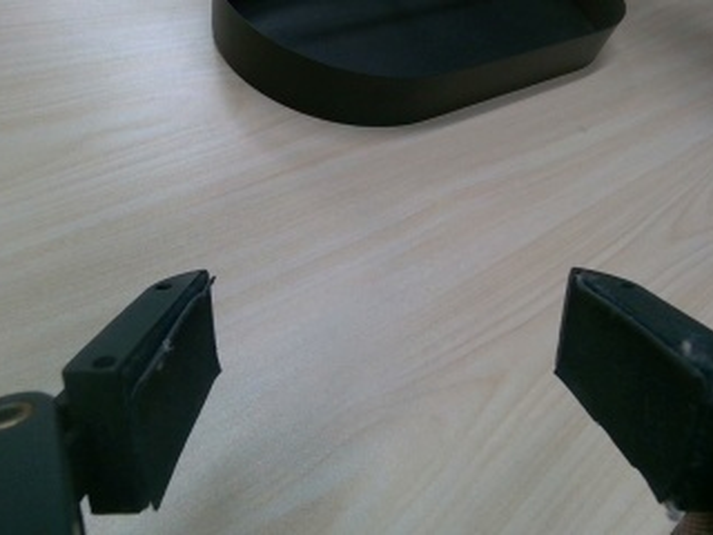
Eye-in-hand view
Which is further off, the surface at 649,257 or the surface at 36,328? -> the surface at 649,257
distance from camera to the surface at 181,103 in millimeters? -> around 222 millimetres
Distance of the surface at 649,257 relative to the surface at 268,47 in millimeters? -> around 206 millimetres
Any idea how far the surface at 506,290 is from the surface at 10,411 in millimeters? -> around 178 millimetres
